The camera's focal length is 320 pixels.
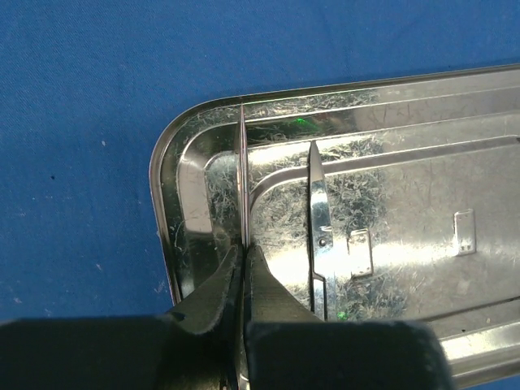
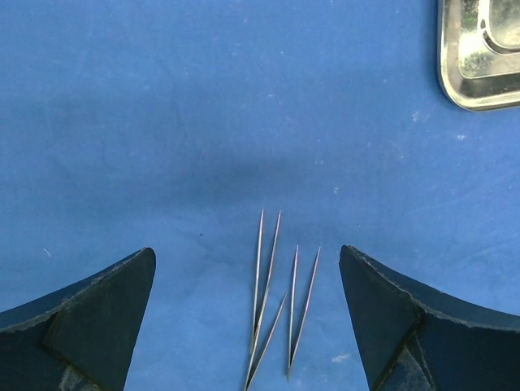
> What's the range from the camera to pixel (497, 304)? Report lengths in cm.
~28.5 cm
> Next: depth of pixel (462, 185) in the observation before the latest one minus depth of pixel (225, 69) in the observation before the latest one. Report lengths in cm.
~2.5 cm
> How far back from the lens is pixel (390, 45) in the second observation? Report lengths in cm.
~20.7 cm
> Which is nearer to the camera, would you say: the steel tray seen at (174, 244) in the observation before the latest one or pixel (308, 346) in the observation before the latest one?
Pixel (308, 346) in the observation before the latest one
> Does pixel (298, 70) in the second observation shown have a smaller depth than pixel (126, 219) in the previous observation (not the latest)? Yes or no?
No
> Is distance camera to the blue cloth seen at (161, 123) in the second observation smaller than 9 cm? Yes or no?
No
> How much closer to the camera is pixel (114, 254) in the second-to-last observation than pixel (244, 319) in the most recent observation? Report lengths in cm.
11.4 cm
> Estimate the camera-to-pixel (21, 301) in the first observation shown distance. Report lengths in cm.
~13.8 cm
